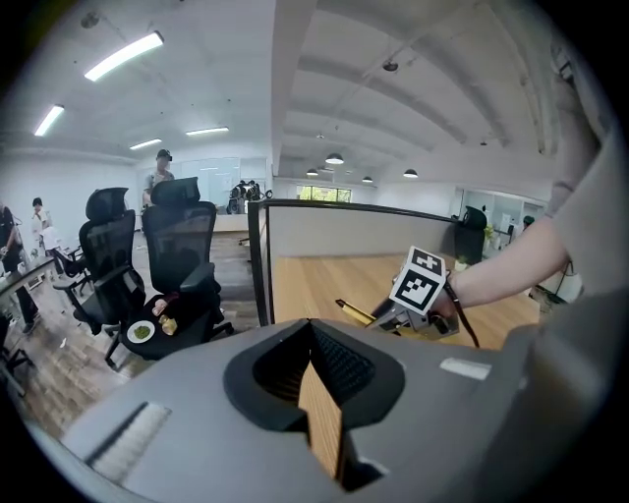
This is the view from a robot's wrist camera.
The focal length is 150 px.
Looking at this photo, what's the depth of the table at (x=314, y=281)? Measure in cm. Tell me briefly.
Somewhere near 51.4cm.

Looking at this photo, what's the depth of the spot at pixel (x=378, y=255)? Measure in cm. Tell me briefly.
Somewhere near 80.3cm.

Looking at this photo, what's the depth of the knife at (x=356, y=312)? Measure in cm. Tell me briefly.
Somewhere near 31.1cm.

